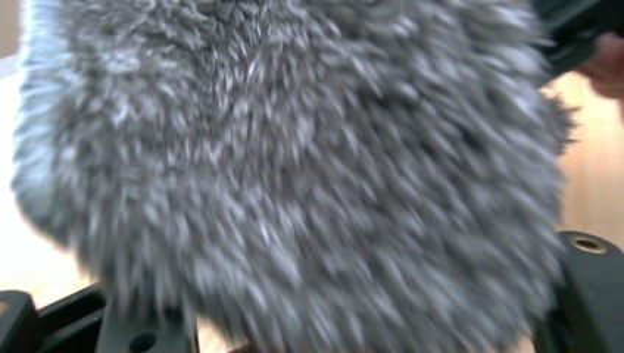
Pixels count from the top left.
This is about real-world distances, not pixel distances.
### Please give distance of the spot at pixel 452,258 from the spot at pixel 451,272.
0.3 cm.

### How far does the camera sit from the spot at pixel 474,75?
6.5 cm.

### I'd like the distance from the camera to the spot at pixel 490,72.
6.4 cm.

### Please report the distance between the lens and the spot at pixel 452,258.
6.5 cm.

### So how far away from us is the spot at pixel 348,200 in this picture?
6.8 cm.

